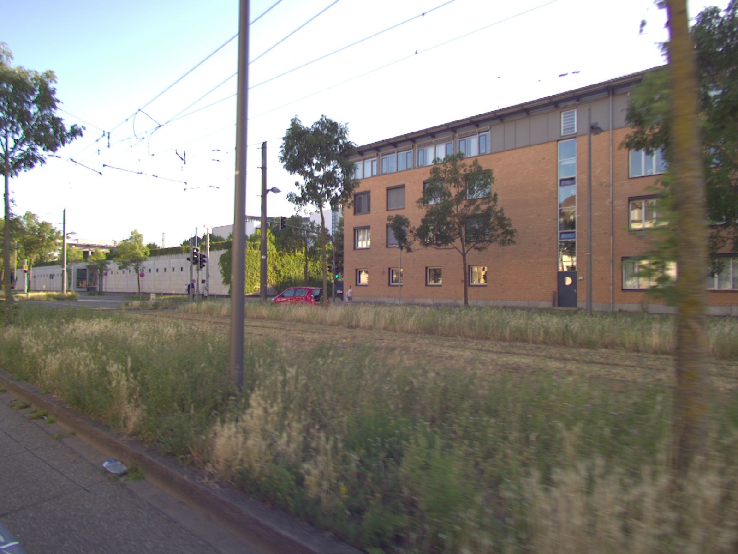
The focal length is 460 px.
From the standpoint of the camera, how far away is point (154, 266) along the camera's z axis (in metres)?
67.0

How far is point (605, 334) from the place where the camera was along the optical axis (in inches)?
428

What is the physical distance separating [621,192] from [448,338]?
23.3 meters

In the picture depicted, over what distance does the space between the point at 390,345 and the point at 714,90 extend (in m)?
7.95

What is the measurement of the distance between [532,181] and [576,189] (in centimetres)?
295

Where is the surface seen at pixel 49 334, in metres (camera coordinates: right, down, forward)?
(-5.63, 0.99, 7.74)

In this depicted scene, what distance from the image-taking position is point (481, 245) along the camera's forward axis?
3027cm

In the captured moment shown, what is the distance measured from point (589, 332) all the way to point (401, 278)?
28264 mm

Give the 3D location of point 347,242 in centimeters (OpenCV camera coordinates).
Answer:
(-203, -315, 4301)

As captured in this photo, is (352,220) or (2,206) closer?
(2,206)

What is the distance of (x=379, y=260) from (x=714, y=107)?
126 ft

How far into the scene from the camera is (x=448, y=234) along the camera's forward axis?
28404 mm

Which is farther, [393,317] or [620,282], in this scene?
[620,282]

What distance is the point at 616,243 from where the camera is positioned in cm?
2938

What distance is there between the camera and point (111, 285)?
76.7m

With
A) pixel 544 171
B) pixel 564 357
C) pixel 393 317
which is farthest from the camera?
pixel 544 171

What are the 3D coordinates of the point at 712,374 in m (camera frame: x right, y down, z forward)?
(5.00, 1.38, 7.09)

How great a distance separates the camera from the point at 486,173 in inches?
1085

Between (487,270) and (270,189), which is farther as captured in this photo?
(487,270)

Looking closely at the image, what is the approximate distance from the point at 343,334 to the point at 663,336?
283 inches

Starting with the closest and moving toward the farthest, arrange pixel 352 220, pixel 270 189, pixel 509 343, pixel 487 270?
1. pixel 509 343
2. pixel 270 189
3. pixel 487 270
4. pixel 352 220

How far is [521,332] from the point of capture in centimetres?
1180

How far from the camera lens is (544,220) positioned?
3205 centimetres
